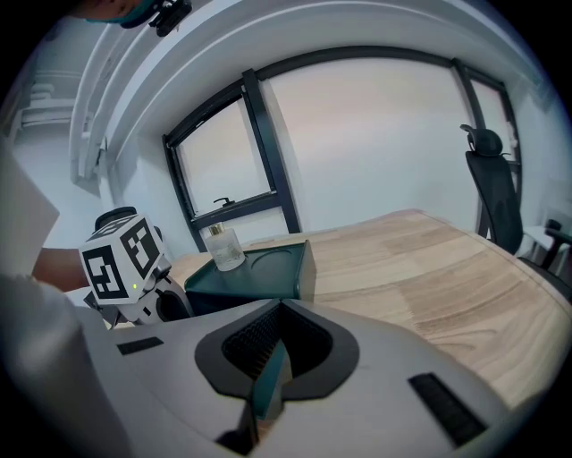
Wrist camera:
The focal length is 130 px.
> Checking: how far is the point at [282, 208] from my camera right now, in millimetres? Reply in plain English.
I'd estimate 805 millimetres.
> Checking: how far is the point at [259, 141] from my camera right now, in millimetres? Reply in plain English.
I'd estimate 699 millimetres.
> Checking: how far is the point at [221, 225] from my camera right now, in millimetres? Reply in plain English.
I'd estimate 265 millimetres.
